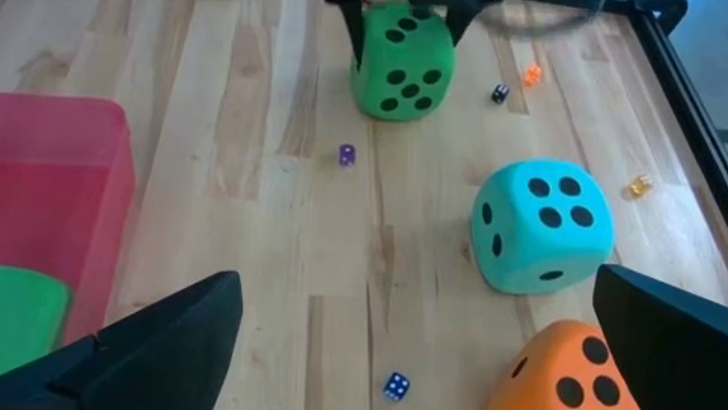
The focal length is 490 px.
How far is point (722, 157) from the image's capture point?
0.493 m

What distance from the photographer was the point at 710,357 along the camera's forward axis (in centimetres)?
7.3

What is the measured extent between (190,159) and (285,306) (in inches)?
6.00

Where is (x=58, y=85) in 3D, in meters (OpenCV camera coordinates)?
(-0.264, -0.103, 0.435)

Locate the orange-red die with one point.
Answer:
(567,404)

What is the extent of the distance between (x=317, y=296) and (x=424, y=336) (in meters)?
0.084

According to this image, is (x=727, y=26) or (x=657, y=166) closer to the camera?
(x=657, y=166)

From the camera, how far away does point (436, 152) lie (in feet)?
1.503

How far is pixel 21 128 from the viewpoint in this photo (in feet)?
1.180

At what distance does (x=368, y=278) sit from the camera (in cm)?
37.9

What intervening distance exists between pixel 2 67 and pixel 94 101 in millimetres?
166

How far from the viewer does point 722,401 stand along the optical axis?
71 millimetres

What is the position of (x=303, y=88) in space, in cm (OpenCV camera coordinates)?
(-5.7, -11.2, 47.7)

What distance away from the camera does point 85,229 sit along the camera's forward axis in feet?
1.195

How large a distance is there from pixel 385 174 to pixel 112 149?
0.217m

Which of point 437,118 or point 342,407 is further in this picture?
point 437,118

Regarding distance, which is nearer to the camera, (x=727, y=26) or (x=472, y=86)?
(x=472, y=86)

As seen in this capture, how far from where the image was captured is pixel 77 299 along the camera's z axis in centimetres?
28.0
